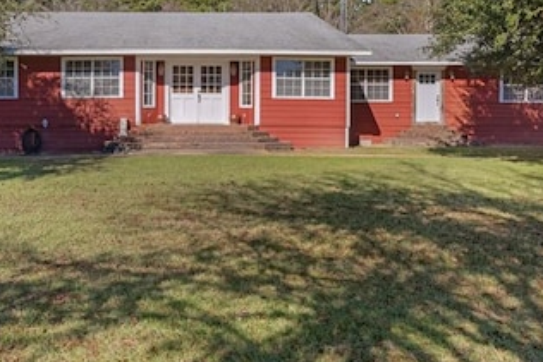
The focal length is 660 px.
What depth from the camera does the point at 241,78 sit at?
754 inches

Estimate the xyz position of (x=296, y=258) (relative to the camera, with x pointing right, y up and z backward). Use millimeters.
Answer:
(200, -667, -5968)

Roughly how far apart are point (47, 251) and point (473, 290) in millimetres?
3577

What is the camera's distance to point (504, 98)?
21555 mm

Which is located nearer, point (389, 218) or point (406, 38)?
point (389, 218)

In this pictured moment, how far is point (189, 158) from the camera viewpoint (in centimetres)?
1463

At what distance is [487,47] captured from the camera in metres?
15.0

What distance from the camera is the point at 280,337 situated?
13.6ft

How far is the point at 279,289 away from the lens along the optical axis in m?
5.05

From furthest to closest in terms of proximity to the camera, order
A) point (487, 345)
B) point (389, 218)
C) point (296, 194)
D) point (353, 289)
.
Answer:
point (296, 194)
point (389, 218)
point (353, 289)
point (487, 345)

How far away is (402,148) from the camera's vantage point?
775 inches

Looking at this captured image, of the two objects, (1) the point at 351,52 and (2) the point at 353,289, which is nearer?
(2) the point at 353,289

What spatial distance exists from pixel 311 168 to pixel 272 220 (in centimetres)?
552

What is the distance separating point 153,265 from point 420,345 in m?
2.33

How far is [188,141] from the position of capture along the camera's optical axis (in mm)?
17206

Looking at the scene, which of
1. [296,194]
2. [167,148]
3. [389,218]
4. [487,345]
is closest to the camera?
[487,345]

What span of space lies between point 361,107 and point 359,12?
26.0 m

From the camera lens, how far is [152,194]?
9.27 meters

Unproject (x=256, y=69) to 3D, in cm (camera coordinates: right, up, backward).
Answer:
(-43, 320, -1873)

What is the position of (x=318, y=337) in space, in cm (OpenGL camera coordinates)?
(27, -93, -415)

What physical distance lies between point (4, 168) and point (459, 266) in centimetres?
978

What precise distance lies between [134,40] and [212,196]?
10.3 metres

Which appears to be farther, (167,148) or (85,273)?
(167,148)
